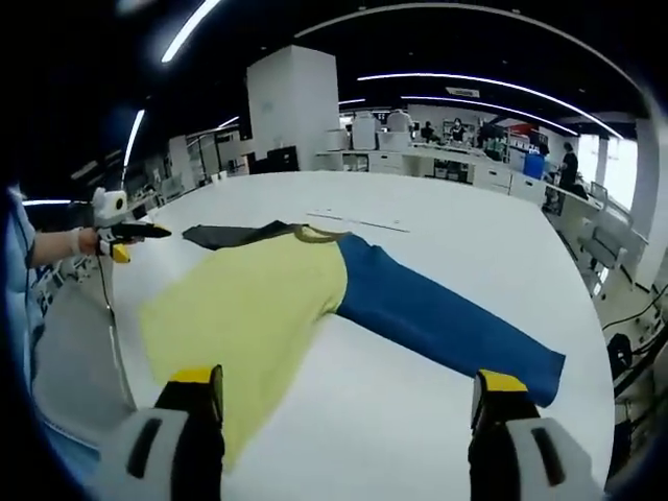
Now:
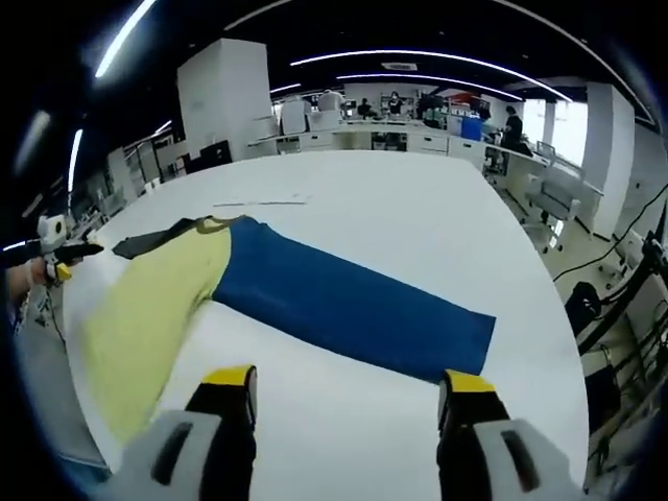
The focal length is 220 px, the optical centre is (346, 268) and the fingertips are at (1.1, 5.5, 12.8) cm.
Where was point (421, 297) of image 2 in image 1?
[513, 333]
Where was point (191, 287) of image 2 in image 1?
[313, 297]
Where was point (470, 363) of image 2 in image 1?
[546, 390]
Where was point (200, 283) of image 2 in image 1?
[324, 296]
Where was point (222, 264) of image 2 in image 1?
[341, 280]
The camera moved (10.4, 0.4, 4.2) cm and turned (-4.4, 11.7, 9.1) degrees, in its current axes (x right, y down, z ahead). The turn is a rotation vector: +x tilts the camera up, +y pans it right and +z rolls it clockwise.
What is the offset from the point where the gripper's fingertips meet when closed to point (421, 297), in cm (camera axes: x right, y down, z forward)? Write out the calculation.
In image 1: (513, 333)
Lens distortion: too large to triangulate
Estimated depth ≈ 22.0 cm
Right of the camera ≈ 7.8 cm
Down from the camera ≈ 3.1 cm
Offset = (right, down, depth) - fingertips = (7.8, 3.1, 22.0) - (1.1, 5.5, 12.8) = (6.7, -2.4, 9.2) cm
Would closing now pinch that exact spot? no
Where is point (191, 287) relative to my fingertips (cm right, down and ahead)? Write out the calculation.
In image 1: (313, 297)
Lens distortion: too large to triangulate
Estimated depth ≈ 24.7 cm
Right of the camera ≈ -21.2 cm
Down from the camera ≈ 2.6 cm
Offset = (right, down, depth) - fingertips = (-21.2, 2.6, 24.7) - (1.1, 5.5, 12.8) = (-22.3, -2.9, 11.9) cm
Would closing now pinch that exact spot? no
